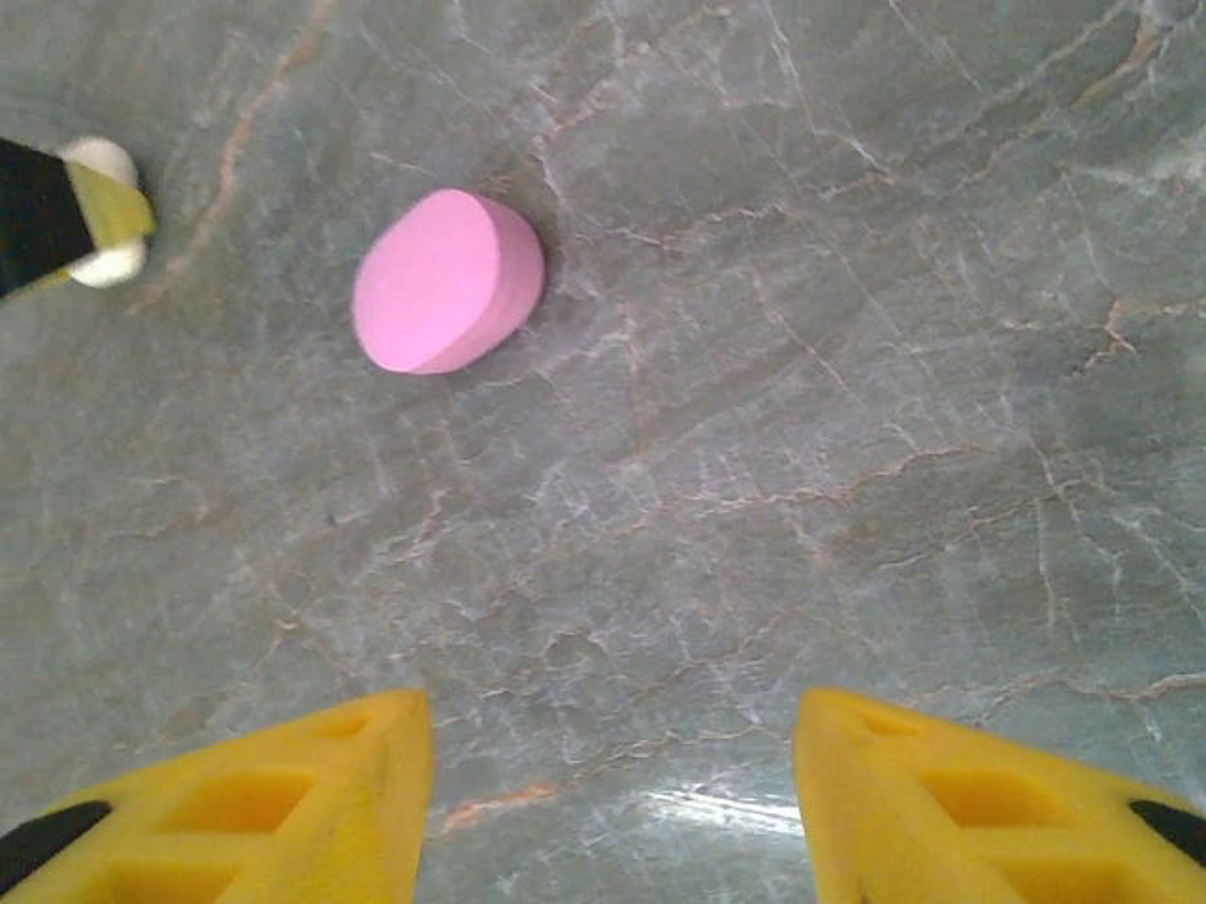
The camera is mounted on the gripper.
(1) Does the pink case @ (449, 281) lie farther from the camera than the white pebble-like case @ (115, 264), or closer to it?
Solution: Closer
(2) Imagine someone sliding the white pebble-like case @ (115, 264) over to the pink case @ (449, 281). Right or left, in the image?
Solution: Right
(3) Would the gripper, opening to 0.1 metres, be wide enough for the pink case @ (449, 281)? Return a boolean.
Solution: True
